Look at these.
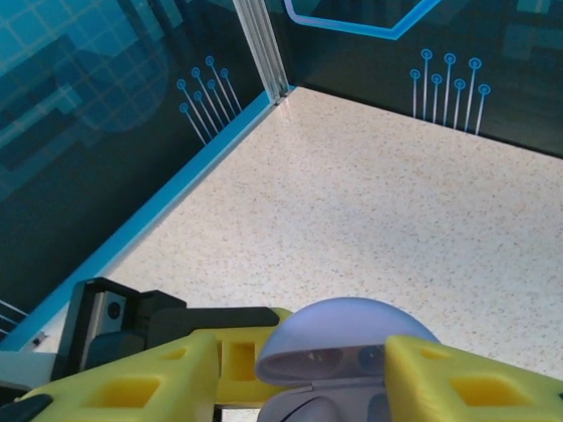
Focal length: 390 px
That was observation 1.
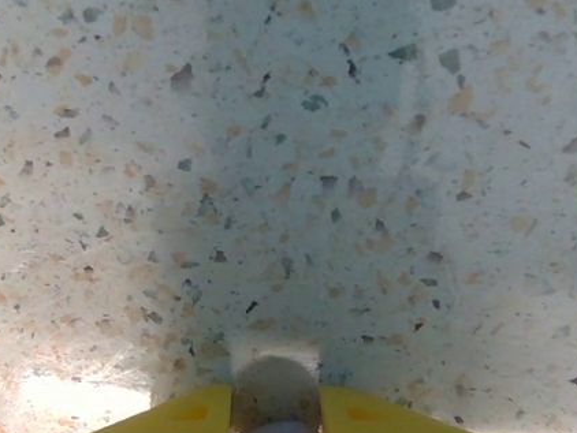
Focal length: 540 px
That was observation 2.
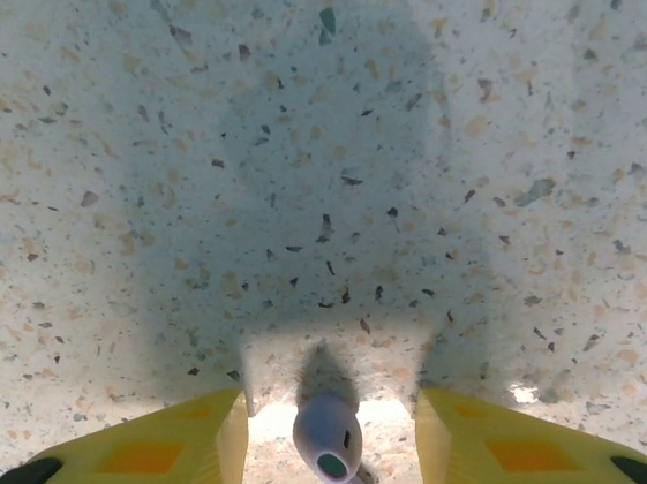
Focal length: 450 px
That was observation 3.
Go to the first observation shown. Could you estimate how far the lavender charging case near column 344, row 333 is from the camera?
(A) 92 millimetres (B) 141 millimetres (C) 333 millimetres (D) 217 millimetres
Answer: A
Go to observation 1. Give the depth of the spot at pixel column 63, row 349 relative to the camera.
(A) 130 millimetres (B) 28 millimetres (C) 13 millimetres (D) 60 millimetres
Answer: A
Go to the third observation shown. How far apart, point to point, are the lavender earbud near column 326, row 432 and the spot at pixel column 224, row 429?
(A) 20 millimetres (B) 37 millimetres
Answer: A
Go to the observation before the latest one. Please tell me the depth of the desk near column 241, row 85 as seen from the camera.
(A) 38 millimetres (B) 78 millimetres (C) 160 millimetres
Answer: B
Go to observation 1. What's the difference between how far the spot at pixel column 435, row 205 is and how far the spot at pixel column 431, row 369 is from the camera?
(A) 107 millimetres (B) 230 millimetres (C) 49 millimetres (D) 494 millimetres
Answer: D
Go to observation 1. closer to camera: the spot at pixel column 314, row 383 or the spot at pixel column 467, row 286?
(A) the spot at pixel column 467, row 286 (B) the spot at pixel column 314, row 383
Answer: B
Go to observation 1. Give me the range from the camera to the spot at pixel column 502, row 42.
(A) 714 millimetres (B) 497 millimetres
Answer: B
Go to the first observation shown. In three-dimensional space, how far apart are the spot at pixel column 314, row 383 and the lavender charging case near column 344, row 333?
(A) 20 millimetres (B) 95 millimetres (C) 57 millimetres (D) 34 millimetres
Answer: A
